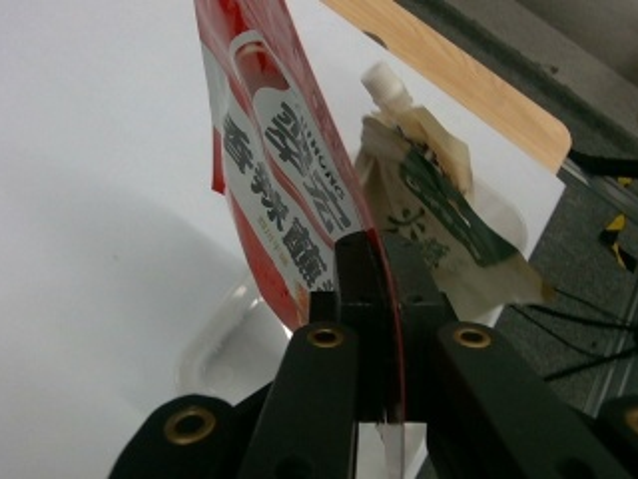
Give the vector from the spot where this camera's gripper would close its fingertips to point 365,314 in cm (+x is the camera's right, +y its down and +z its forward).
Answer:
(-0.4, 0.8, -3.1)

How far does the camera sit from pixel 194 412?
5.8 cm

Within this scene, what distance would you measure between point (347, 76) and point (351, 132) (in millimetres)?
65

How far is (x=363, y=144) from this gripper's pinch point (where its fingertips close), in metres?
0.163

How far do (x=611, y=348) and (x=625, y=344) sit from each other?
46mm

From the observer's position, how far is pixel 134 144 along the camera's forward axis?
0.363 m

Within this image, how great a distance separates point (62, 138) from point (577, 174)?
4.359 ft

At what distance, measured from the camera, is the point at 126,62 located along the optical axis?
0.388 meters

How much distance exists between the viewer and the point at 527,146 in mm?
465

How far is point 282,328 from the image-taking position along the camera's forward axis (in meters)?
0.334

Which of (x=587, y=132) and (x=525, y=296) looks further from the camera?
(x=587, y=132)

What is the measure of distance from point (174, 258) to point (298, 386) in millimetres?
297

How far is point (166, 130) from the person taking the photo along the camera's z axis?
1.222 feet

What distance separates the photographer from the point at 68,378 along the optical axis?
0.297 meters

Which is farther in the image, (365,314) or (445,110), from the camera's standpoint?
(445,110)

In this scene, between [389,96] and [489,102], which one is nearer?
[389,96]

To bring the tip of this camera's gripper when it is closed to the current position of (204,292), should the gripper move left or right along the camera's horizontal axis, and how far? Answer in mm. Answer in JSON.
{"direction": "left", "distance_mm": 100}

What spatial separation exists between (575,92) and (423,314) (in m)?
1.579

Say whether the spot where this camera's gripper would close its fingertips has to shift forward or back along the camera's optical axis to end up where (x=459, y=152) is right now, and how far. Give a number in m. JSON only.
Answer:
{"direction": "forward", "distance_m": 0.115}

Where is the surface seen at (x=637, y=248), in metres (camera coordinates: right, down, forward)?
(0.920, 0.026, 1.211)

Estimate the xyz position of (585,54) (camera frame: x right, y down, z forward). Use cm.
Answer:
(89.6, -62.1, 141.4)

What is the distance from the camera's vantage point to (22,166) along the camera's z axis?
1.117ft

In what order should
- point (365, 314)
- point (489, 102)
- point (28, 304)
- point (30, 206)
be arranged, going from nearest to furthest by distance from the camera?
1. point (365, 314)
2. point (28, 304)
3. point (30, 206)
4. point (489, 102)

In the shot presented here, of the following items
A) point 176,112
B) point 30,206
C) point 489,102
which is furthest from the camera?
point 489,102

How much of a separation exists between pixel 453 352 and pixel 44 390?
1.033 ft

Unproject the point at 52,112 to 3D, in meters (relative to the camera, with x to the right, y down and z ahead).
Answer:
(-0.217, -0.104, 0.360)

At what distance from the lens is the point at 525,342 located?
106.5 centimetres
